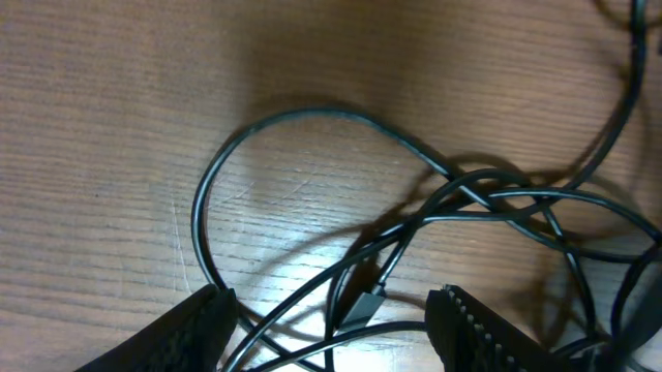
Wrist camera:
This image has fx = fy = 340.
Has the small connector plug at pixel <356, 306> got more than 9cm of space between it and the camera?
yes
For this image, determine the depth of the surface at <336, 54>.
14.4cm
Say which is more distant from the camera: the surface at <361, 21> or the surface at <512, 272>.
the surface at <512, 272>
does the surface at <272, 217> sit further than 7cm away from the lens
yes
